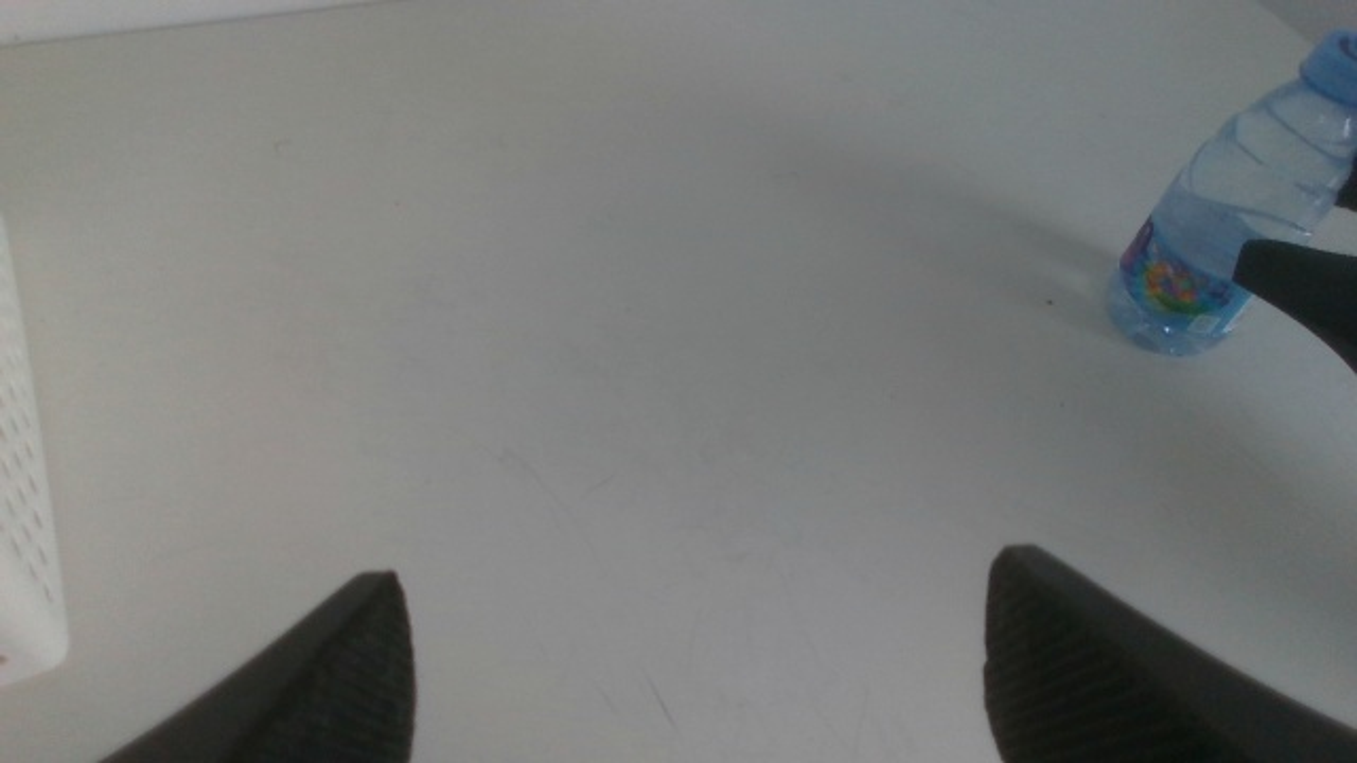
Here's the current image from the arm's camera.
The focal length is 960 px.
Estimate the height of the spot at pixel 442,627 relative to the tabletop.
Around 0.0 centimeters.
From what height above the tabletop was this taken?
Around 33.5 centimeters.
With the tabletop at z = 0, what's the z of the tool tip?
Around 22.4 centimeters.
